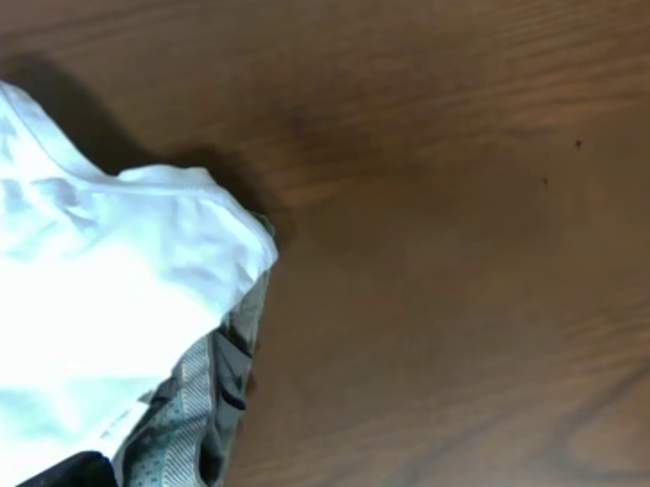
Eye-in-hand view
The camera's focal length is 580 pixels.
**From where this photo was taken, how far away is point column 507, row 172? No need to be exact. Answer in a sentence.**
Relative to the camera, point column 507, row 172 sits at a depth of 0.42 metres.

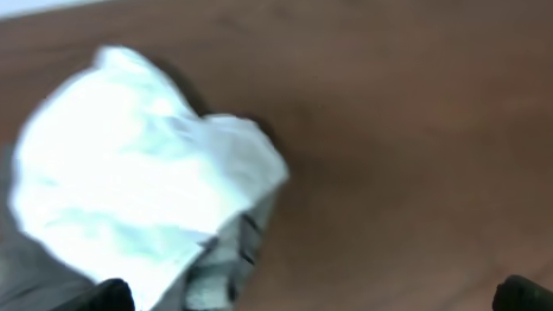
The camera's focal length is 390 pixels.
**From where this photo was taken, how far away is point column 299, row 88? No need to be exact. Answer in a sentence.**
Relative to the camera, point column 299, row 88 sits at a depth of 0.53 metres.

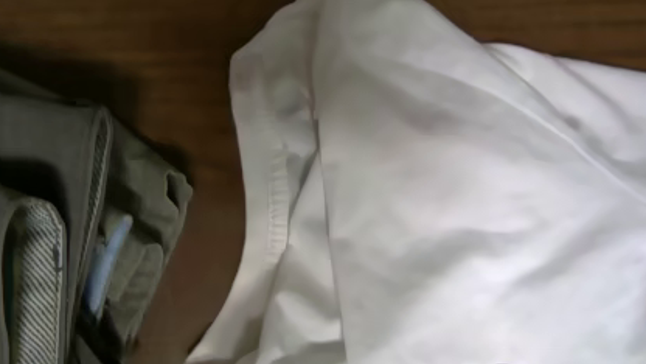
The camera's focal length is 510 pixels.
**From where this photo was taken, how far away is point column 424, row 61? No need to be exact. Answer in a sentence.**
Relative to the camera, point column 424, row 61 sits at a depth of 0.26 metres.

